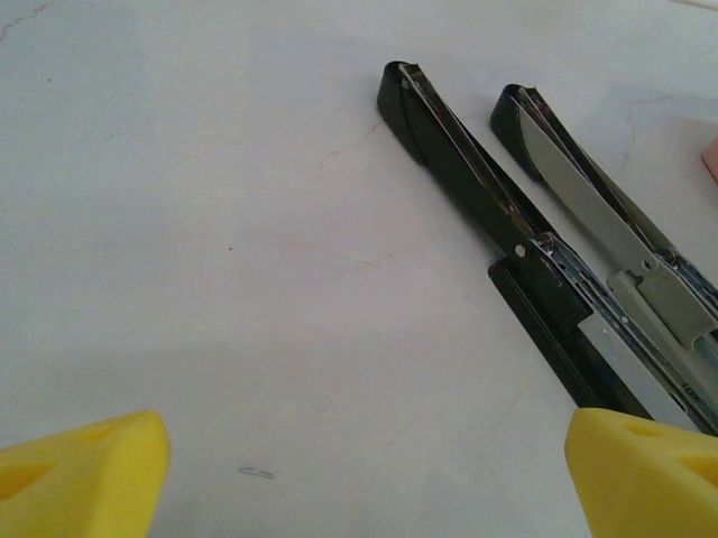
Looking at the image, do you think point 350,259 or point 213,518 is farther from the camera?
point 350,259

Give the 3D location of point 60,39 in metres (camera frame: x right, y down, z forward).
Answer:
(-0.168, -0.128, 0.245)

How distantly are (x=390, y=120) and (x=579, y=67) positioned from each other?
22.6 centimetres

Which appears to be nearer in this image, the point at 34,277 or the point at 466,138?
the point at 34,277

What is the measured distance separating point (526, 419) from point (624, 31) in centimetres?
45.9

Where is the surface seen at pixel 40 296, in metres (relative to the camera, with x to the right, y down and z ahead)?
(-0.122, 0.011, 0.166)

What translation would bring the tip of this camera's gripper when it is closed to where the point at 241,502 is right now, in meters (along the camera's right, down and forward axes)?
(-0.041, 0.043, 0.052)

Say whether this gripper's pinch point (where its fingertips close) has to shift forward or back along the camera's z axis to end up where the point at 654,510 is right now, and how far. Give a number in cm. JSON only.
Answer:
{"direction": "back", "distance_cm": 2.6}

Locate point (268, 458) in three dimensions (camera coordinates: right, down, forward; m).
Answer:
(-0.032, 0.067, 0.155)

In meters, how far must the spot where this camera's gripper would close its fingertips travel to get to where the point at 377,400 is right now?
0.085

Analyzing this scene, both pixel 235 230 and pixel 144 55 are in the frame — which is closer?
pixel 235 230

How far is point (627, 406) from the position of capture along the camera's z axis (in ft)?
0.601

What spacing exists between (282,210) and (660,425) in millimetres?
175

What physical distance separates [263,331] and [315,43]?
8.66 inches

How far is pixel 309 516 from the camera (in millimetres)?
148

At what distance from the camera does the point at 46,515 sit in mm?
61

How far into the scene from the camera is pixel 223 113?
0.800 feet

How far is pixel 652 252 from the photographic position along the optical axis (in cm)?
22.5

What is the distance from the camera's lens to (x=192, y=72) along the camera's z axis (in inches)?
10.11

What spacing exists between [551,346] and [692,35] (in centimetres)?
51.6

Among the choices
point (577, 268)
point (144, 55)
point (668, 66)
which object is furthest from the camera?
point (668, 66)

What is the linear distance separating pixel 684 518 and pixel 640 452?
0.011 metres

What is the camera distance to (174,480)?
5.68 inches

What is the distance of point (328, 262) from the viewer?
20.6cm

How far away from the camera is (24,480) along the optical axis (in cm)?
7.2

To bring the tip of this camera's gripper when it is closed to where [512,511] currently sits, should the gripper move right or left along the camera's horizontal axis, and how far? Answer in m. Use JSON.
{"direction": "right", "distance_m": 0.056}

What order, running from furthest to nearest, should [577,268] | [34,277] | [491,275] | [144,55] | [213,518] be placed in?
[144,55] → [491,275] → [577,268] → [34,277] → [213,518]
